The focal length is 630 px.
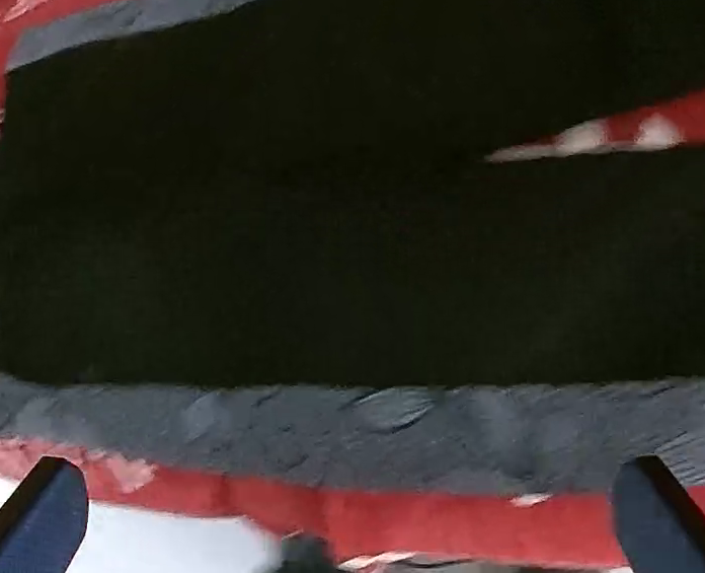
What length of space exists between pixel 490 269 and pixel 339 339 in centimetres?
8.6

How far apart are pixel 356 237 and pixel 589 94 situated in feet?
0.468

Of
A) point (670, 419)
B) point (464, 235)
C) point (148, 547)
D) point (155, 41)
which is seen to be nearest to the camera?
point (670, 419)

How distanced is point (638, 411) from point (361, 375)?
140 mm

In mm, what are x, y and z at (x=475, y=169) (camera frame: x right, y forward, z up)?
(62, 308, 59)

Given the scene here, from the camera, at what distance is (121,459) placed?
1.428ft

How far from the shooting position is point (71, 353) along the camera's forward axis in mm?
405

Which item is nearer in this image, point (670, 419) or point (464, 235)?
point (670, 419)

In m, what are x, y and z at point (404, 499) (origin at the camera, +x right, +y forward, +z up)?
(0.030, 0.344, -0.122)

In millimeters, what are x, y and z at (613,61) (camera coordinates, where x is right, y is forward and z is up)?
(136, 290, 117)

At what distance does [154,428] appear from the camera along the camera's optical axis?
381 millimetres

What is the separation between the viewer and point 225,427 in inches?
14.09

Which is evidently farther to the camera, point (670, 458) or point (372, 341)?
point (372, 341)

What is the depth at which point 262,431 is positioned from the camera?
347 mm

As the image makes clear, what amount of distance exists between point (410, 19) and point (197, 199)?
0.169 meters

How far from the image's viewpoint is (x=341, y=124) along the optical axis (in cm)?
34.6

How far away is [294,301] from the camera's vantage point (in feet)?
1.098

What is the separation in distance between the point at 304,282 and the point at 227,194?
3.12 inches

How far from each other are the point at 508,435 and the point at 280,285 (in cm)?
14.4

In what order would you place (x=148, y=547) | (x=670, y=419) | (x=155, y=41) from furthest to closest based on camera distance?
(x=148, y=547) → (x=155, y=41) → (x=670, y=419)

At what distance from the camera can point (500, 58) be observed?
1.040 feet

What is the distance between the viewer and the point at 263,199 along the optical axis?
0.352m
